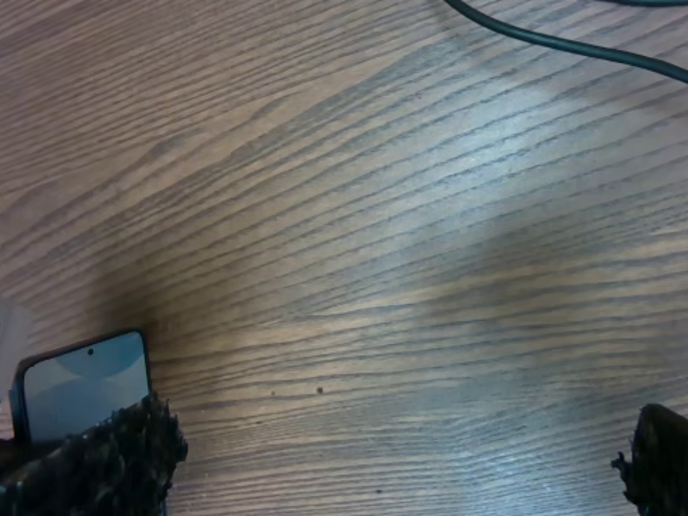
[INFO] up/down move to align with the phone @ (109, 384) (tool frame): 0.092 meters down
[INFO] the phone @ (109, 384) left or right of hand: Left
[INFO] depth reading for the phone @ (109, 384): 0.243 meters
